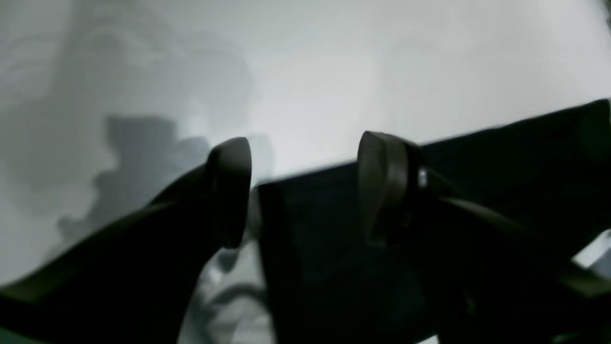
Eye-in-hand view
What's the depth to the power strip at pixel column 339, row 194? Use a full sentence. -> I can't see the power strip here.
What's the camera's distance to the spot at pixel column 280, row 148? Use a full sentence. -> The spot at pixel column 280, row 148 is at a depth of 255 mm.
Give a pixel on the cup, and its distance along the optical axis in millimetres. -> I can't find the cup in this picture.
